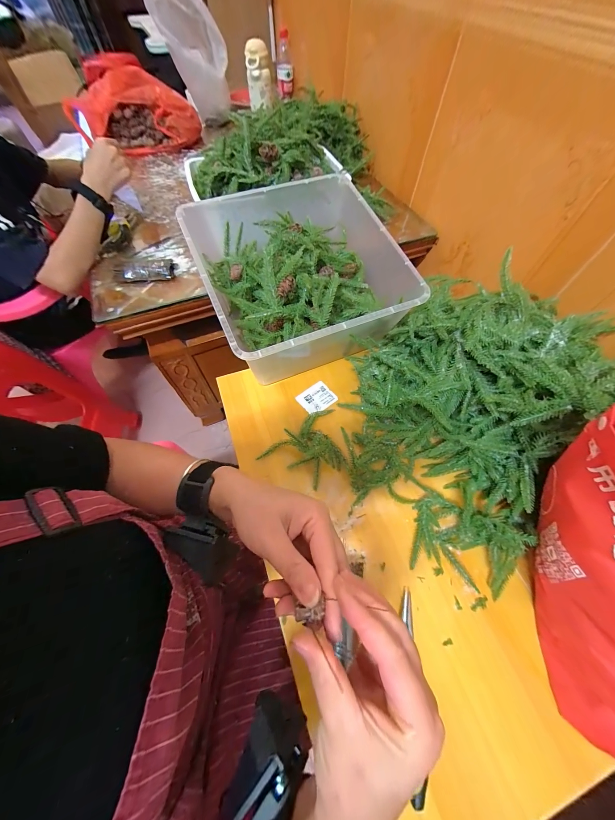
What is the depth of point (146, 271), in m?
0.537
